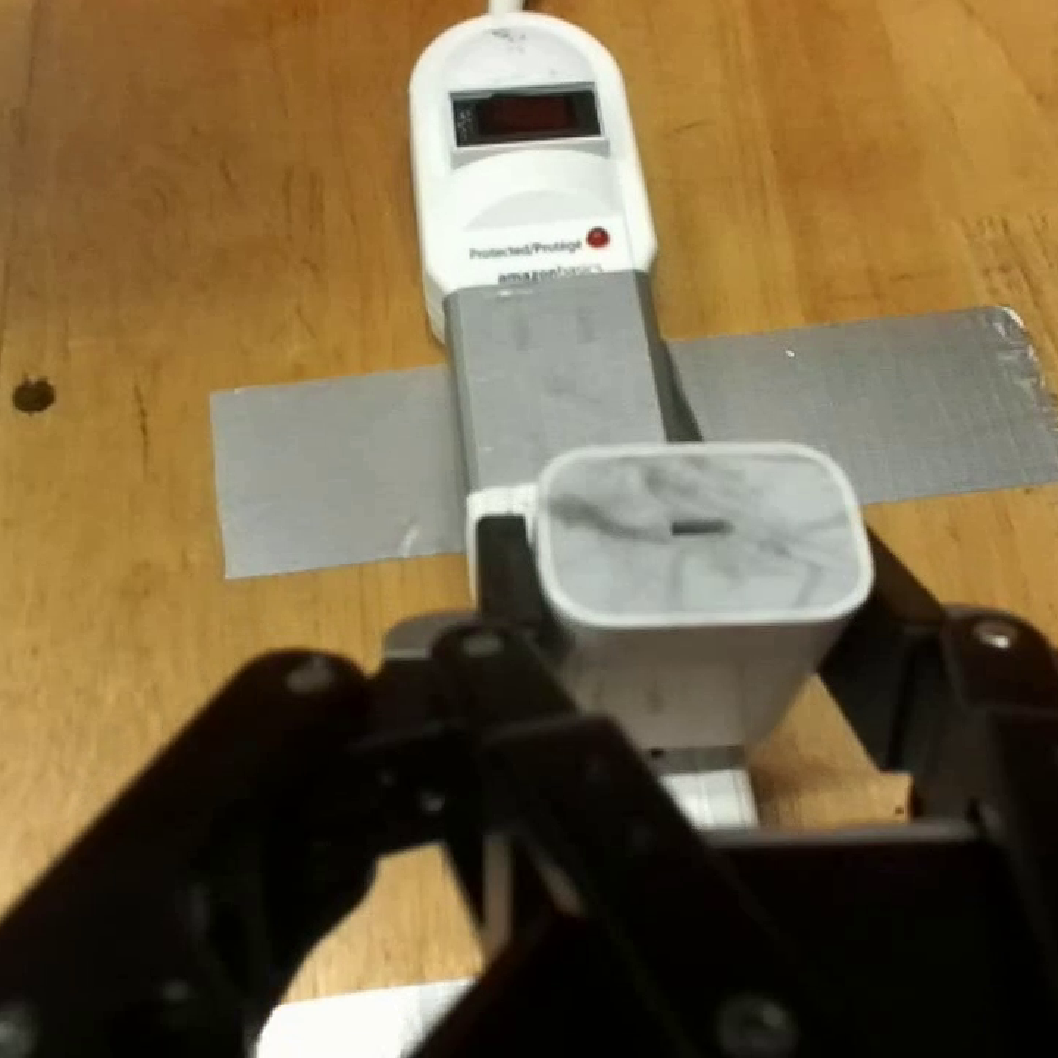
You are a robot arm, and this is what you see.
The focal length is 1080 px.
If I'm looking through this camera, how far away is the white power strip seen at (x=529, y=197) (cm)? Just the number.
23.2
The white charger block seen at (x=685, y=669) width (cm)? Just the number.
4.1
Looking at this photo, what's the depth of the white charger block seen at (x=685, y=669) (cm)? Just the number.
14.6
